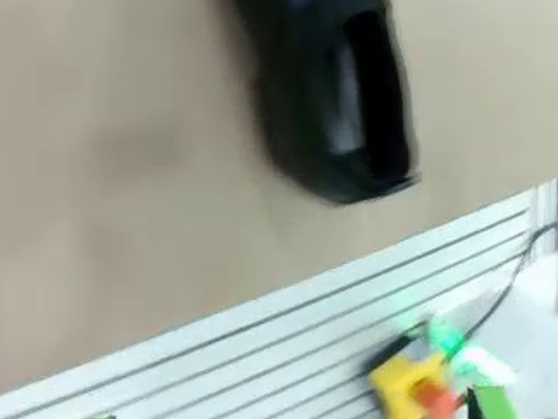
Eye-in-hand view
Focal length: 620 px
distance camera to pixel column 136, row 316: 389 mm.
pixel column 138, row 119 depth value: 355 mm.
lens-to-pixel column 111, row 112 distance: 345 mm.
spatial distance pixel column 136, row 316 to pixel column 16, row 323: 78 mm.
